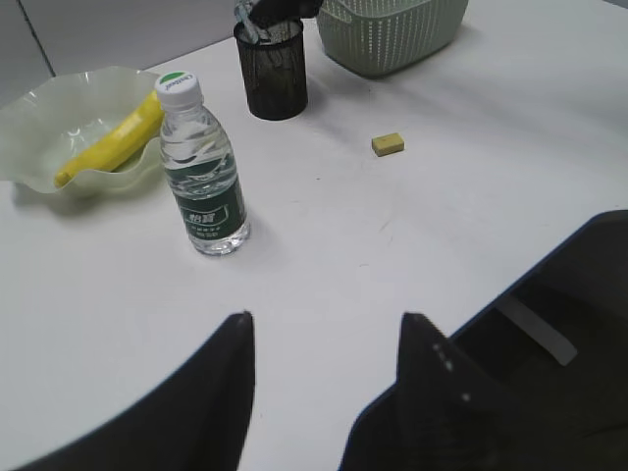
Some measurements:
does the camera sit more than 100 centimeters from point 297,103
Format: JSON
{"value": false}
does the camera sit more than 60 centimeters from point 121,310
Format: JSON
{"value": false}
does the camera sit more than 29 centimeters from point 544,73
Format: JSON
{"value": true}
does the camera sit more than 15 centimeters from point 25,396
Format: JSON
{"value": true}
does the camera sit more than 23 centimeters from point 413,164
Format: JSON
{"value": true}
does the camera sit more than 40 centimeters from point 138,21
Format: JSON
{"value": true}
